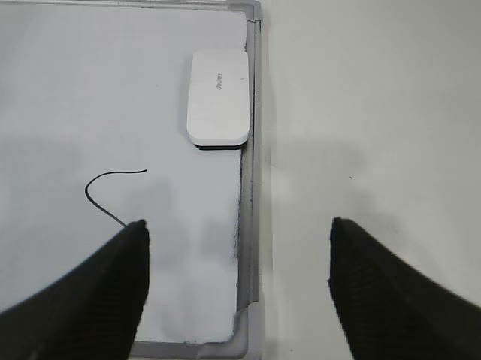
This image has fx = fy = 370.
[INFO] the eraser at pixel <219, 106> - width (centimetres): 6.1
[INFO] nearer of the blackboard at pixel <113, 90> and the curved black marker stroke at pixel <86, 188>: curved black marker stroke
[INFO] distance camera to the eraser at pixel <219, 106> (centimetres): 35.9
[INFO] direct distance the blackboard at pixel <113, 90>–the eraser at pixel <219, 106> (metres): 0.134
